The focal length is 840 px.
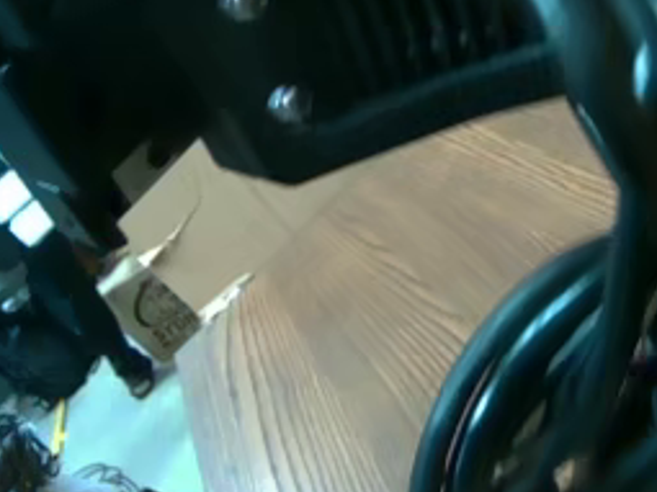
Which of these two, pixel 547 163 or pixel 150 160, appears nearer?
pixel 150 160

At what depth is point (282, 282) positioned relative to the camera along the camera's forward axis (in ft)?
3.127

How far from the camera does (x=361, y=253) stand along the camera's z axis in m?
0.874

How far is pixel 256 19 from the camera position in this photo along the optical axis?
0.409ft

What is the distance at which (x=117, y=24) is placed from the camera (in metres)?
0.129

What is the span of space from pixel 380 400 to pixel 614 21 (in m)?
0.620

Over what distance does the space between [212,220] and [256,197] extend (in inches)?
2.26

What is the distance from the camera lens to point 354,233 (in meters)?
0.918

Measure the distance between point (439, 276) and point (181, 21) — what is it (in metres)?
0.624

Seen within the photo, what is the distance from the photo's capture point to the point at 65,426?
11.327 ft

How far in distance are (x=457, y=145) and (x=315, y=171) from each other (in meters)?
0.771

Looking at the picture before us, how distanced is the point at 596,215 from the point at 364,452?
25.3cm

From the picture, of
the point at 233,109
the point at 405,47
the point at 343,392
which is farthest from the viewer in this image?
the point at 343,392

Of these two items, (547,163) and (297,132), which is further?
(547,163)

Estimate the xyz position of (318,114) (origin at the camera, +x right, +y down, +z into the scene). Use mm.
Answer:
(-2, -22, 138)

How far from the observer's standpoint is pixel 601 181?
668mm

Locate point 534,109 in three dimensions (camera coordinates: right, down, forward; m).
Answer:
(0.211, -0.139, 0.832)

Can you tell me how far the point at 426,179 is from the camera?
89.0 cm

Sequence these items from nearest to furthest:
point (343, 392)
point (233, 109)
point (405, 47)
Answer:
point (405, 47)
point (233, 109)
point (343, 392)

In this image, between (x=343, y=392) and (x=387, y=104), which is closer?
(x=387, y=104)

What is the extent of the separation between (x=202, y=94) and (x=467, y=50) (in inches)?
1.94

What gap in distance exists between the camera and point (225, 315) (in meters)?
0.997

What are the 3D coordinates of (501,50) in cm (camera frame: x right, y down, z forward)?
(2.4, -2.8, 11.4)
